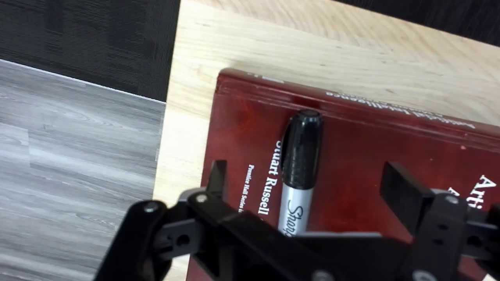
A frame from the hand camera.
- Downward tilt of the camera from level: 69 degrees
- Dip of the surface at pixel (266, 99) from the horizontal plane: 11 degrees
